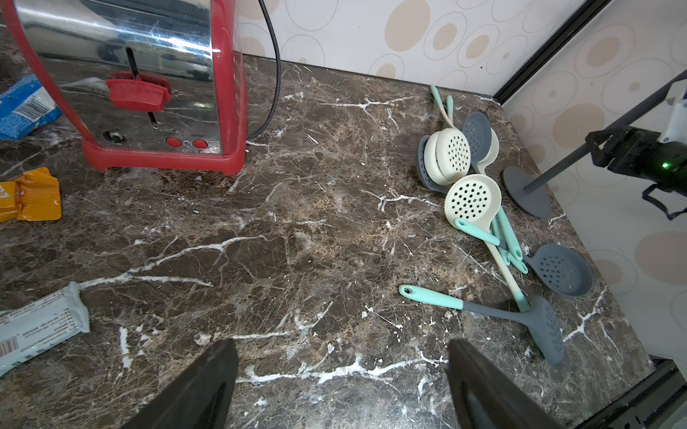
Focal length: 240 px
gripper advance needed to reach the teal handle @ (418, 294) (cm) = 21.2
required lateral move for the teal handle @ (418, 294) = right
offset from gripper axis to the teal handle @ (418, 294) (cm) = right by 11.9 / down by 17.9
